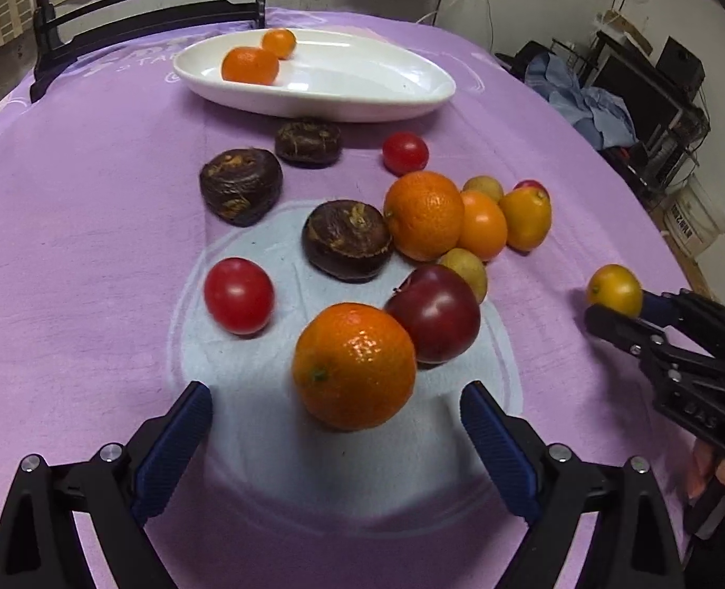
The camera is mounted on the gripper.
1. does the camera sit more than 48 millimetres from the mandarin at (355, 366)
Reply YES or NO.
YES
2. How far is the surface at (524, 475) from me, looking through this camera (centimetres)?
around 6.5 centimetres
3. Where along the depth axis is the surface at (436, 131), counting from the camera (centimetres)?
around 25.2 centimetres
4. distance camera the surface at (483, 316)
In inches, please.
around 6.2 inches
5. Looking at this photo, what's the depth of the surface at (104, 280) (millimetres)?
around 120 millimetres
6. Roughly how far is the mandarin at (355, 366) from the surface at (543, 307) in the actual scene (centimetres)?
around 13.6 centimetres
